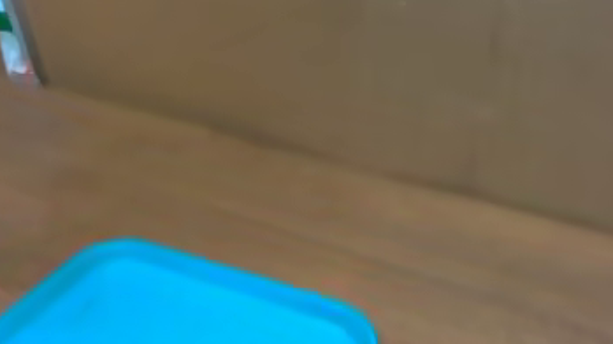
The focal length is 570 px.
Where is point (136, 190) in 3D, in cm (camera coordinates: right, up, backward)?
(-20.7, -2.3, -69.7)

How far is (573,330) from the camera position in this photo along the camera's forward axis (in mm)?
492

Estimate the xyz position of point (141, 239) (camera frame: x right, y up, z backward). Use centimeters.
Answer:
(-17.4, -7.2, -60.6)

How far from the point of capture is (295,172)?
73.5cm

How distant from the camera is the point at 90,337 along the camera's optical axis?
48.1 cm

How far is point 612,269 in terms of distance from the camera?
1.865 ft

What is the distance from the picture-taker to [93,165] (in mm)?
750

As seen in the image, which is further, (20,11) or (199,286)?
(20,11)

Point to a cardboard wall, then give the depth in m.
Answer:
[464, 25], 0.599 m

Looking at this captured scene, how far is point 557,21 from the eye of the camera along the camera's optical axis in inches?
21.77

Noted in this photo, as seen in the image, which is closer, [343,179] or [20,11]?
[343,179]

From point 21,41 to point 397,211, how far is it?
0.741 m

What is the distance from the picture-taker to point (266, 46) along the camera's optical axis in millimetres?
736

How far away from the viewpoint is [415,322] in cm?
50.3

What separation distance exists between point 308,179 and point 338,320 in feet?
0.850

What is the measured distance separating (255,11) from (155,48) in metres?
0.197

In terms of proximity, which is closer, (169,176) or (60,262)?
(60,262)

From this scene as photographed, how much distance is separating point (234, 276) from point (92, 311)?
129 millimetres
